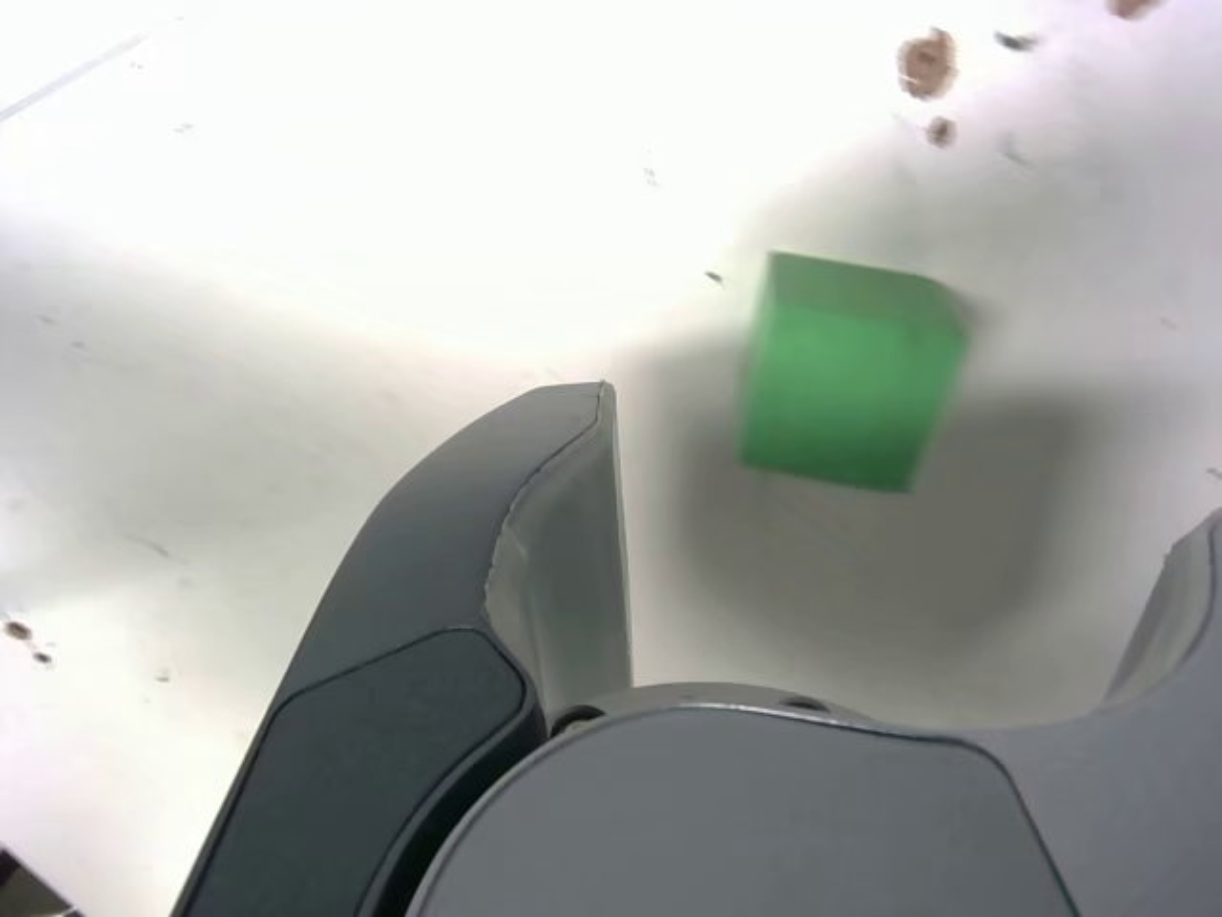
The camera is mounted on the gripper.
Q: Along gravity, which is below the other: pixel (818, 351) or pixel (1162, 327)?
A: pixel (1162, 327)
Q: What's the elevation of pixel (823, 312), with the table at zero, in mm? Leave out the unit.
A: 36
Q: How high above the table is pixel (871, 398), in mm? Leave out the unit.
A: 38
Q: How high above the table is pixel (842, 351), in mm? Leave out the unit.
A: 37
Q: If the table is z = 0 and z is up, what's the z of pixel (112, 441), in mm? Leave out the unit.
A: 0
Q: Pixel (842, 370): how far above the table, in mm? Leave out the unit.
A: 37
